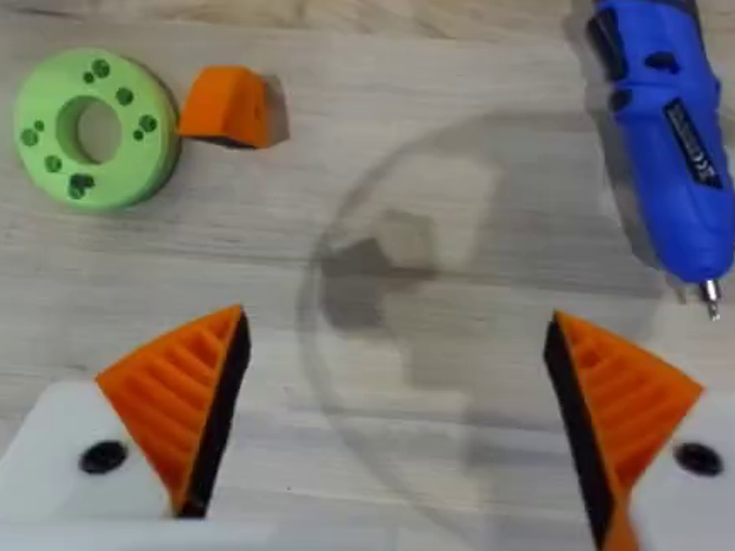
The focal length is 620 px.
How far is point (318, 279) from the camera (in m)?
0.376
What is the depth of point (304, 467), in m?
0.396
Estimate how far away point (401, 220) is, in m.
0.367
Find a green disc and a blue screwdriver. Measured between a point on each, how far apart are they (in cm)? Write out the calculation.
Green disc: at (83, 75), depth: about 34.2 cm
Blue screwdriver: at (642, 29), depth: about 30.9 cm
Gap in the image plane: about 29.6 cm
Depth gap = 34.2 - 30.9 = 3.3 cm
Distance = sqrt(gap in the image plane^2 + depth gap^2) = sqrt(29.6^2 + 3.3^2) = 29.8 cm
